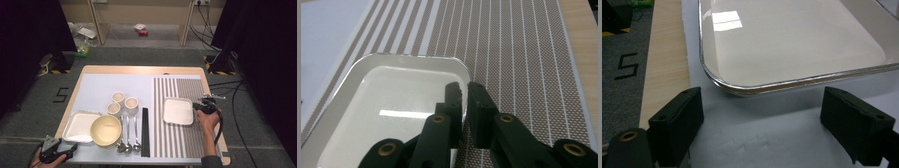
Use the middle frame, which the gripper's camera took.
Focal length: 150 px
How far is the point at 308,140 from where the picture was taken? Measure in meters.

0.155 meters.

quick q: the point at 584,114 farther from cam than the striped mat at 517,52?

Nope.

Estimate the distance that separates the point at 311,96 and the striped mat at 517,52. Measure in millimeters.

274 millimeters.

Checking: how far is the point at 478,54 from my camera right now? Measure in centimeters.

17.3 centimeters.

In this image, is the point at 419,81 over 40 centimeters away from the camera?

Nope.

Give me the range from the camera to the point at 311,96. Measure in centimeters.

20.9 centimeters.

